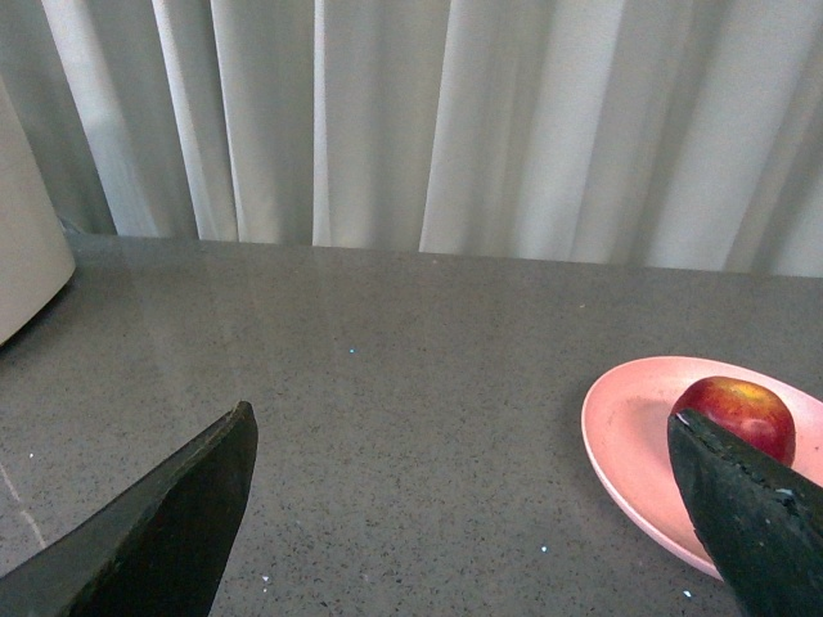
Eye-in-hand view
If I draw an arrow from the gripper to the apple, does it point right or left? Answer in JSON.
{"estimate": "right"}

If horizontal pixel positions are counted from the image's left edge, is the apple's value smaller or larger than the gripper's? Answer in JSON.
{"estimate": "larger"}

